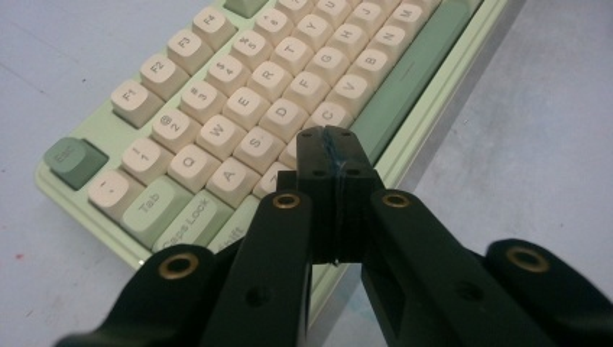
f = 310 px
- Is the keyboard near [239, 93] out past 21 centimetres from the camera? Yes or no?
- no
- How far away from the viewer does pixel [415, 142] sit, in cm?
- approximately 14.3 centimetres
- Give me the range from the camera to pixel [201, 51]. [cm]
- approximately 15.9 centimetres
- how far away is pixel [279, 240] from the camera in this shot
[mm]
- approximately 65 millimetres
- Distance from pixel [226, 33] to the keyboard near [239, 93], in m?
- approximately 0.042 metres
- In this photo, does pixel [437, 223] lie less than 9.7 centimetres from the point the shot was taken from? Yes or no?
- yes
